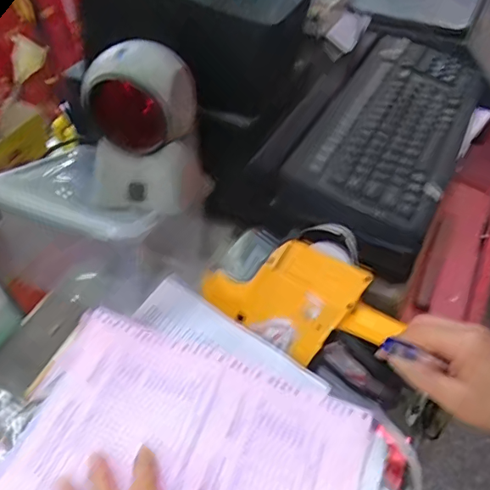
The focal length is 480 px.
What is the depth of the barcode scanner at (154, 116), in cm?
45.1
